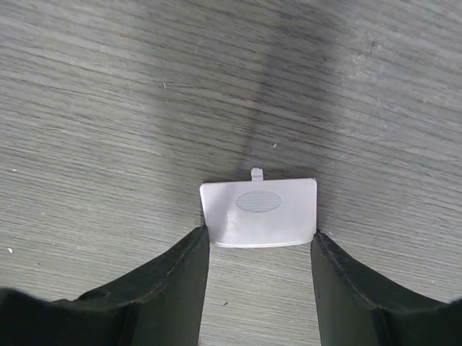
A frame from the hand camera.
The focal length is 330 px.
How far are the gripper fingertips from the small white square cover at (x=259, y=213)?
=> 15 mm.
